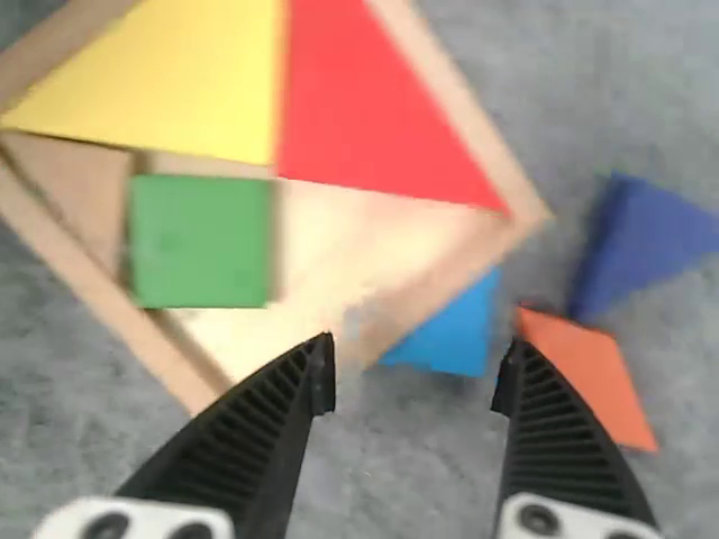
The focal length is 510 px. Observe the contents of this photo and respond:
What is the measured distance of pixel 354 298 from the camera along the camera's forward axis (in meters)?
0.157

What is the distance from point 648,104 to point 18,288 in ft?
0.653

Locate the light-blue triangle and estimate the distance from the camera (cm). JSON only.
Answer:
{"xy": [448, 331], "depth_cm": 15.6}

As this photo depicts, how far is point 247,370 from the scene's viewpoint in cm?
15.7

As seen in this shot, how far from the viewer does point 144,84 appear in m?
0.132

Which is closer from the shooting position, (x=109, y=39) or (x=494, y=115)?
(x=109, y=39)

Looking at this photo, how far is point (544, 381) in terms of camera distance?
0.115 meters

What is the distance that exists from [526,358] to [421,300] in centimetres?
4.1

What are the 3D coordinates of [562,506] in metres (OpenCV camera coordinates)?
(0.028, 0.034, 0.073)

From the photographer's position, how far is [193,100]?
0.135 meters

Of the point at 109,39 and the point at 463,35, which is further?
the point at 463,35

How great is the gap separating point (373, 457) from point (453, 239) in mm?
77

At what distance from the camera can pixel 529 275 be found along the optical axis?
0.167 meters

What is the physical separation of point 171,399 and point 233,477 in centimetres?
8.1

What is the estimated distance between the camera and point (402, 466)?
0.171 meters

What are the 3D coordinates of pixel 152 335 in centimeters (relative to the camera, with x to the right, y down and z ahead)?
(-6.1, 1.8, 14.3)

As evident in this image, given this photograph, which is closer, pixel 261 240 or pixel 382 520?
pixel 261 240

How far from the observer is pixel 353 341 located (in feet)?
0.505
